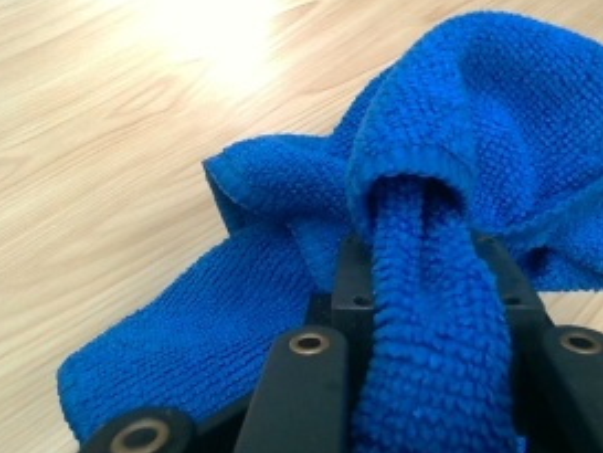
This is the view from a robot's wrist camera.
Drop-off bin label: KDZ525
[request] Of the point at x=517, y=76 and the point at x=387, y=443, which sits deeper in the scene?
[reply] the point at x=517, y=76
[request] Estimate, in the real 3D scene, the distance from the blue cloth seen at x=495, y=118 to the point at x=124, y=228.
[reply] 14.9 centimetres
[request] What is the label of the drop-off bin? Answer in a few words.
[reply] KDZ525
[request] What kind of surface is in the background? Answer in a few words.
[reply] Light wood-grain surface
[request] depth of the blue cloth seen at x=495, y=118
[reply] 10.8 centimetres
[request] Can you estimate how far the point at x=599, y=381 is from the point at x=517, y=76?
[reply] 7.3 centimetres
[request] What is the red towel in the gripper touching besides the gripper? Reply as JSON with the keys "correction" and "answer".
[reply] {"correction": "The towel is blue, not red.", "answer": "the wooden surface"}
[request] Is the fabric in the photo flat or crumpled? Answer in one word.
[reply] Crumpled
